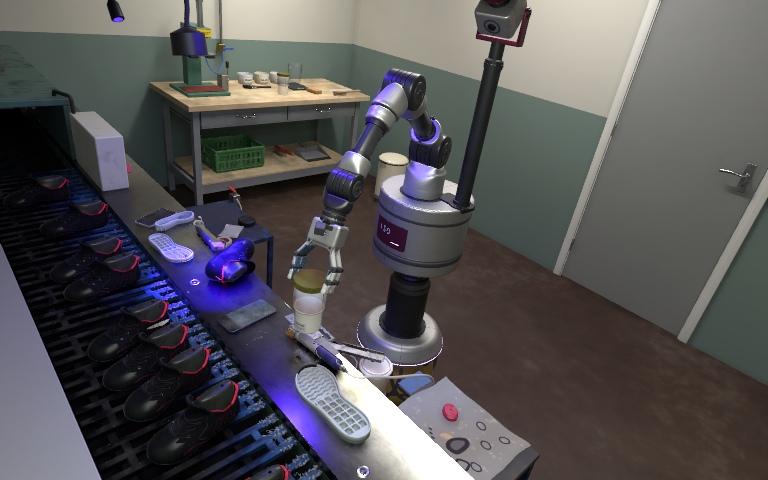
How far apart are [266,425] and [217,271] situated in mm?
547

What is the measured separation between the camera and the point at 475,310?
9.412 feet

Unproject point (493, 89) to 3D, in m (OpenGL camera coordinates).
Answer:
(0.330, 0.454, -1.454)

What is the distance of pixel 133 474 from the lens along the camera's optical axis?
3.102ft

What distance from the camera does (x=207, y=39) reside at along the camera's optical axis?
138.37 inches

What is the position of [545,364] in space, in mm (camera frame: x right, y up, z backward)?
(846, -652, -2523)

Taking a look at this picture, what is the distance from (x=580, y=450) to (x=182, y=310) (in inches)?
67.71

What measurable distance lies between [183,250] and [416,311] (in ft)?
2.897

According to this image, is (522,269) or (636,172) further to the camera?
(522,269)

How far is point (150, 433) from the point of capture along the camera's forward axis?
40.64 inches

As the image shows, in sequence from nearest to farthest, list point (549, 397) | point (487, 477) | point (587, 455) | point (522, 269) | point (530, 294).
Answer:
1. point (487, 477)
2. point (587, 455)
3. point (549, 397)
4. point (530, 294)
5. point (522, 269)

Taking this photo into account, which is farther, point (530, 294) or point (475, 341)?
point (530, 294)

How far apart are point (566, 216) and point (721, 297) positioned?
0.984 metres

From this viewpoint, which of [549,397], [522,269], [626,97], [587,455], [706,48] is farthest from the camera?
[522,269]

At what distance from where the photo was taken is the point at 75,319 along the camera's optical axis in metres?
1.304

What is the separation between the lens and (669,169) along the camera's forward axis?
8.936 ft

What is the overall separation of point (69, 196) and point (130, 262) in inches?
26.89

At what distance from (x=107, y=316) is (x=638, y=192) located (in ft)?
9.184

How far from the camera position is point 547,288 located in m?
3.204

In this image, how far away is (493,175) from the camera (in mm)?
3598

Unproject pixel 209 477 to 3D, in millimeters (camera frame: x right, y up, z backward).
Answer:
(-349, -475, -965)

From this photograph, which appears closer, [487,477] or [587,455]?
[487,477]

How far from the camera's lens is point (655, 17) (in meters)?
2.601
